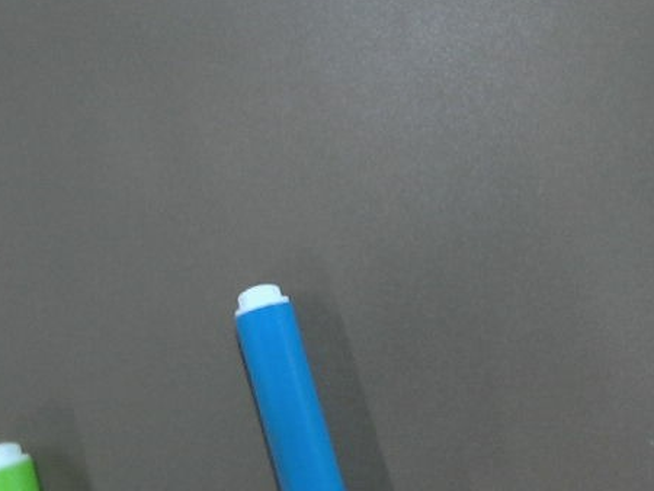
Camera distance of the spot at pixel column 640, row 143? Reply in plain English.
Somewhere near 19.5cm.
How far is the spot at pixel column 15, row 66 from where the picture was taken? Reply in plain English.
Its depth is about 21.1cm.
how about the spot at pixel column 566, row 225, is it farther than 37cm from the camera
No
Determine whether the spot at pixel column 31, row 249 is located at a distance greater than 10cm from the camera.
Yes
Distance, the spot at pixel column 470, row 382 to the spot at pixel column 640, row 143? Reply in plain English.
About 8.3cm, straight-line.
So how far away from us is the spot at pixel column 644, row 163 in this picture? Reply in plain English.
The spot at pixel column 644, row 163 sits about 19.4cm away.
Depth to the spot at pixel column 47, row 48, please. Reply in plain English.
Approximately 21.1cm.
